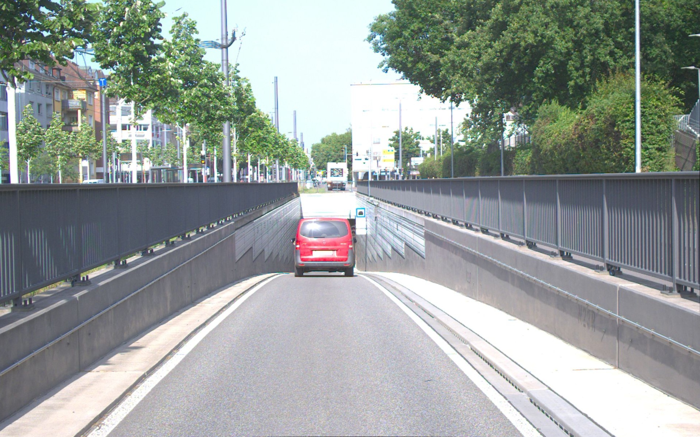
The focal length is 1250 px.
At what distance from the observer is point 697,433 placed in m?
8.14

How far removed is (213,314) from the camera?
18.1 meters

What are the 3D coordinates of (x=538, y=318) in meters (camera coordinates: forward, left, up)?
(16.10, -2.46, -1.34)

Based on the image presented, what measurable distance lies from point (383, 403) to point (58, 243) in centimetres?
351

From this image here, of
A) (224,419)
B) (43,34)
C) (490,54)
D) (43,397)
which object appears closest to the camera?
(224,419)

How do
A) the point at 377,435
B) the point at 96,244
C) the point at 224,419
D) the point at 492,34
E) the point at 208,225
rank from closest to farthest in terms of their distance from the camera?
the point at 377,435 < the point at 224,419 < the point at 96,244 < the point at 208,225 < the point at 492,34

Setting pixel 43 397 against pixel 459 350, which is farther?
pixel 459 350

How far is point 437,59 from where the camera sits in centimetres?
7390

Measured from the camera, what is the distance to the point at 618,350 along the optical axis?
11637 mm

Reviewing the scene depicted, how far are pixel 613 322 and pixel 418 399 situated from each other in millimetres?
2809

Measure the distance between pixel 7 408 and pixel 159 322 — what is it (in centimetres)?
728

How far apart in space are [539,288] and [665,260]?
18.0 feet

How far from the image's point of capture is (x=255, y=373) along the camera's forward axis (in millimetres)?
11449

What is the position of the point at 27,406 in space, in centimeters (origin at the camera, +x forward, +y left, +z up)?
(905, 232, -139)

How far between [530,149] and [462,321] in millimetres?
47428

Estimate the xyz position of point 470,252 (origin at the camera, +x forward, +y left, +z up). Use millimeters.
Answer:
(24087, -2366, -736)

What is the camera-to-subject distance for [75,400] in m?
9.44

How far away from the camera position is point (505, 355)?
41.5 feet

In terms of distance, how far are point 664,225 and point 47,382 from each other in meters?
5.32

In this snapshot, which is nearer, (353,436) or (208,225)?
(353,436)

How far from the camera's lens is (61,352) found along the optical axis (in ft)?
33.4

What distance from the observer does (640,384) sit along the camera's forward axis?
1027 cm

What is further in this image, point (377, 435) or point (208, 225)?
point (208, 225)
